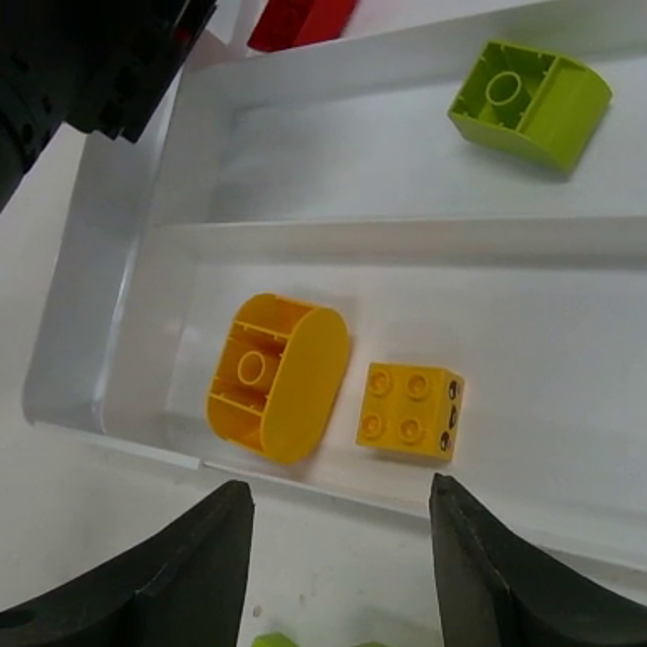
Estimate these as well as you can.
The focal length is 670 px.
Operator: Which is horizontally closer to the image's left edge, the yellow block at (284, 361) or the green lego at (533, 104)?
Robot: the yellow block
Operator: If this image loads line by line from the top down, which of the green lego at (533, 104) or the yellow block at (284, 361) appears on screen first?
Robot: the green lego
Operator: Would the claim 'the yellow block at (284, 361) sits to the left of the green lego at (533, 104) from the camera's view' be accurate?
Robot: yes
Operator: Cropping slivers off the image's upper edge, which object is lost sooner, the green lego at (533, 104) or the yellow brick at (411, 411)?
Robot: the green lego
